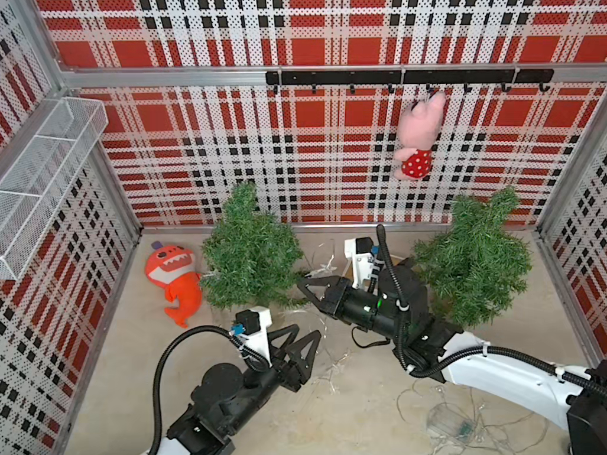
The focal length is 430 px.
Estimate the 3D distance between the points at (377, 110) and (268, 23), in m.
0.305
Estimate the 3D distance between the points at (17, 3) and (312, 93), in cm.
55.8
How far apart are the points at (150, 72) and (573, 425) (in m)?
0.969
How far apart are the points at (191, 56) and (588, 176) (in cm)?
98.1
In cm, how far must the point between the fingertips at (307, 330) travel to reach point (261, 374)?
12.2
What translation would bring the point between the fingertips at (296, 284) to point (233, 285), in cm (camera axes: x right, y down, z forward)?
-11.9, 0.4, 3.9
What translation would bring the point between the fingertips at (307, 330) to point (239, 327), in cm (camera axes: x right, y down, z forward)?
-9.9, -1.8, -10.5
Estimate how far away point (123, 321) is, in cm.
106.2
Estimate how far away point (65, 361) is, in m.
0.951
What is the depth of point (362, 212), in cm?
127.8
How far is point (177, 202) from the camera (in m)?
1.212
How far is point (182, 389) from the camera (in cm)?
94.5
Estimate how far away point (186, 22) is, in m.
0.848
